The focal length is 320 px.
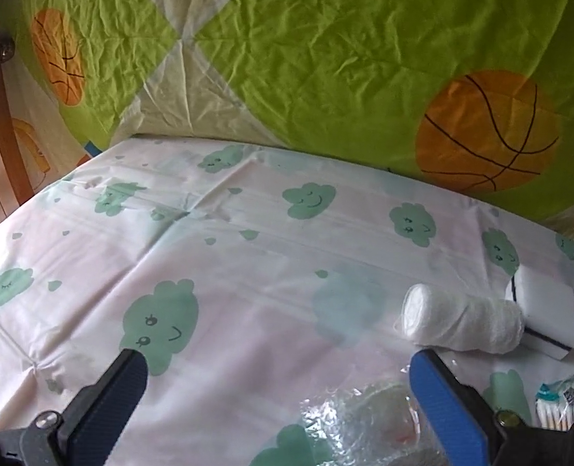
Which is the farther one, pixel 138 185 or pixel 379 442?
pixel 138 185

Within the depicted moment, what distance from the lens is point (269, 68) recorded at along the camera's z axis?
0.918 feet

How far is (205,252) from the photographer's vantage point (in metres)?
0.220

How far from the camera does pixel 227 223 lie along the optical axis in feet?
0.815

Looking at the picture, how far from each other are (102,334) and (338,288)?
150 mm

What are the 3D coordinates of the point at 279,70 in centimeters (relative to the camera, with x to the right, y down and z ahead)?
(-0.6, -15.8, 27.8)

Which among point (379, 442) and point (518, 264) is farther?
point (518, 264)

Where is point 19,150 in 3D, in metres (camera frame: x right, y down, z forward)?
(-0.514, -0.178, 0.437)

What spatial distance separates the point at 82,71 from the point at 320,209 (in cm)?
37.9

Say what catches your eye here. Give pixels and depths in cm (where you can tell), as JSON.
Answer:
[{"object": "white sponge", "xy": [545, 309], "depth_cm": 15.5}, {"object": "basketball-print sheet", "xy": [338, 38], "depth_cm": 24.1}, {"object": "white gauze roll", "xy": [459, 316], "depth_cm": 14.9}, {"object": "crinkly clear plastic packet", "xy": [374, 431]}]

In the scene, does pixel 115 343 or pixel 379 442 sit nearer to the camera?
pixel 379 442

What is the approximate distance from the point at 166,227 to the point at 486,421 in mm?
239

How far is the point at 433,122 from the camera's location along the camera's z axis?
0.858 ft

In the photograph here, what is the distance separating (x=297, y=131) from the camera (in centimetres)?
32.3

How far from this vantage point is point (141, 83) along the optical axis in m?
0.328

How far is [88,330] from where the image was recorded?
0.517ft

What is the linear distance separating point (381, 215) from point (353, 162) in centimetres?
8.7

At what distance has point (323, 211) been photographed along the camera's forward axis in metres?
0.273
